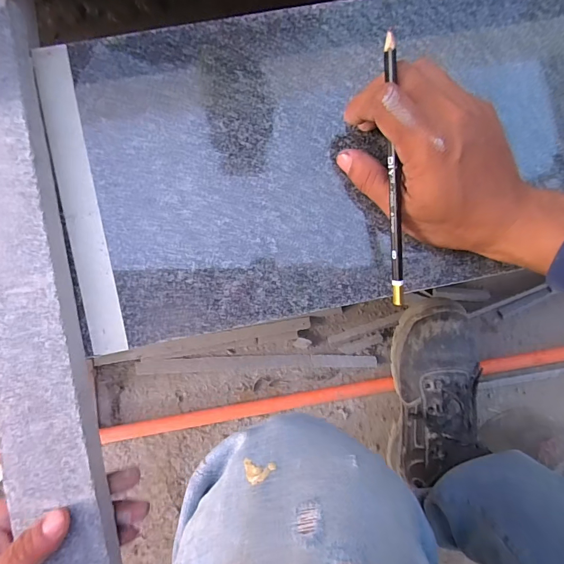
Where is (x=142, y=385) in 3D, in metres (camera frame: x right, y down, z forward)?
(-0.201, 0.149, 0.533)

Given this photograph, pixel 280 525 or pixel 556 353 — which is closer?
pixel 280 525

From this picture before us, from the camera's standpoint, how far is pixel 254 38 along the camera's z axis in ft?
0.877

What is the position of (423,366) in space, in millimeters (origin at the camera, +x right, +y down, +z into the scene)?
(177, 105, 463)

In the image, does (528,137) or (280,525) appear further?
(528,137)

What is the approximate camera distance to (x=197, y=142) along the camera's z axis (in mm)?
266

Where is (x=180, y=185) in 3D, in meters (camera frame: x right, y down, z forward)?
(-0.072, -0.069, 0.265)

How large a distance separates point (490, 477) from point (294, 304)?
0.252m

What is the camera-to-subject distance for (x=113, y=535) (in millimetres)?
259

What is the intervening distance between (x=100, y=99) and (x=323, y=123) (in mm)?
160

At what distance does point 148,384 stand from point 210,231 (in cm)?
35.4

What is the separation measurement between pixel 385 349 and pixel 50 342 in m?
0.432

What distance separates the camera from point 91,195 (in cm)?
26.1

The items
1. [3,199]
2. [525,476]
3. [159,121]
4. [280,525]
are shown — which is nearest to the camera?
[280,525]

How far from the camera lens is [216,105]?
0.266m

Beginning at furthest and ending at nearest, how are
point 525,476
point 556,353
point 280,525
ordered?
point 556,353 > point 525,476 > point 280,525

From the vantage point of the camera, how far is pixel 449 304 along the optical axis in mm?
463

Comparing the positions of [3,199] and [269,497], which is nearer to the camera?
[269,497]

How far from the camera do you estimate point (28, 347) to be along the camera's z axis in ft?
0.789

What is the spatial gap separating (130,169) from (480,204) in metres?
0.234

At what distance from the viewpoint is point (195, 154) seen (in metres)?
0.266

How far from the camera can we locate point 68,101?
0.260m

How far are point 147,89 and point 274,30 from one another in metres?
0.101
